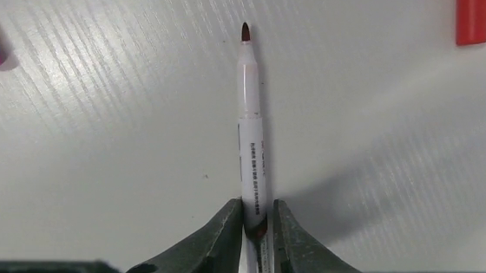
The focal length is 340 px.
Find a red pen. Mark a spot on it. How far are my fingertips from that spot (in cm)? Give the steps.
Where the fingertips would meet: pixel (273, 209), depth ≈ 14.9 cm
Red pen: pixel (252, 130), depth ≈ 13.9 cm
Ahead = object depth - fingertip depth = 13.9 - 14.9 = -1.0 cm
Right of the fingertips ≈ -0.8 cm
Down from the fingertips ≈ -3.3 cm
Distance = √(ahead² + right² + down²) = √((-1.0)² + (-0.8)² + (-3.3)²) = 3.5 cm
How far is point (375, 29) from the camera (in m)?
0.13
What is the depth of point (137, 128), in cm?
14.3
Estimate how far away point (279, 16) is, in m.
0.13
